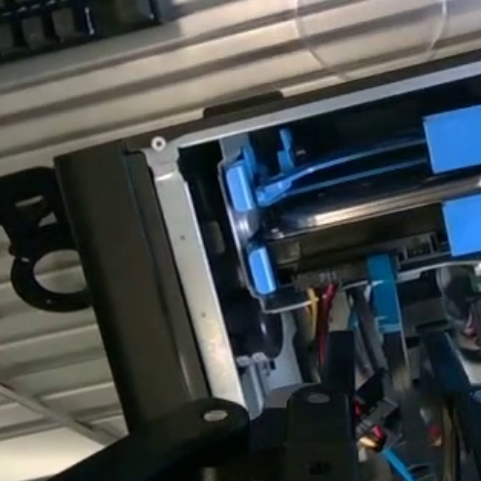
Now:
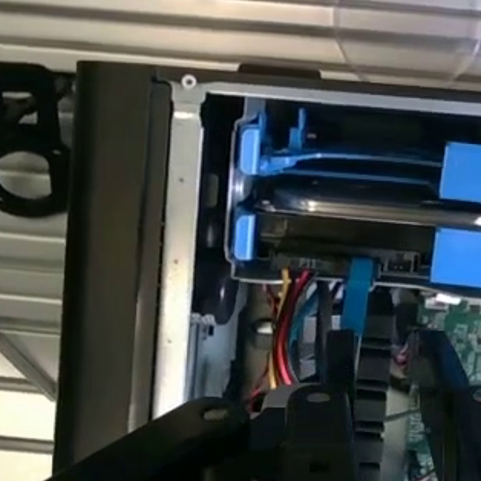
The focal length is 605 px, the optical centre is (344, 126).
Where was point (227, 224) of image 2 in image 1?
[243, 264]
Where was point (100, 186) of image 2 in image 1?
[111, 267]
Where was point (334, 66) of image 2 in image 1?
[314, 74]
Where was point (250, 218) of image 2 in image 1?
[261, 251]
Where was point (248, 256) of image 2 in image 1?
[272, 287]
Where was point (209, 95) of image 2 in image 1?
[181, 150]
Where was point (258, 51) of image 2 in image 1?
[238, 85]
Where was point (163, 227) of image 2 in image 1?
[181, 287]
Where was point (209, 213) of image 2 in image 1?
[224, 259]
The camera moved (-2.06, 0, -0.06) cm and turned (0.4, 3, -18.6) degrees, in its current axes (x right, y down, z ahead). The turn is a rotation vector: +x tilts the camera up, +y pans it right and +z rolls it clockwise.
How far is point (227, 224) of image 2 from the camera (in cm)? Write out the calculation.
In image 1: (243, 264)
Lens distortion: small
Without the rotation = (243, 264) rotated by (-0.4, -3, 18.6) degrees = (170, 225)
Disparity in x = 170 − 227 = -57 px
Pixels from centre = 170 − 344 = -174 px
Depth = (focal length × move right − pixels from centre × move ahead) ÷ disparity = (605 × (-2.06) − (-174) × (-0.06)) ÷ (-57) = (-1246.3 − 10.44) ÷ (-57) = -1256.74 ÷ (-57) = 22.0 cm
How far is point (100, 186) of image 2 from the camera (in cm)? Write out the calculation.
In image 1: (111, 267)
Lens distortion: small
Without the rotation = (111, 267) rotated by (-0.4, -3, 18.6) degrees = (39, 186)
Disparity in x = 39 − 100 = -61 px
Pixels from centre = 39 − 344 = -305 px
Depth = (focal length × move right − pixels from centre × move ahead) ÷ disparity = (605 × (-2.06) − (-305) × (-0.06)) ÷ (-61) = (-1246.3 − 18.3) ÷ (-61) = -1264.6 ÷ (-61) = 20.7 cm
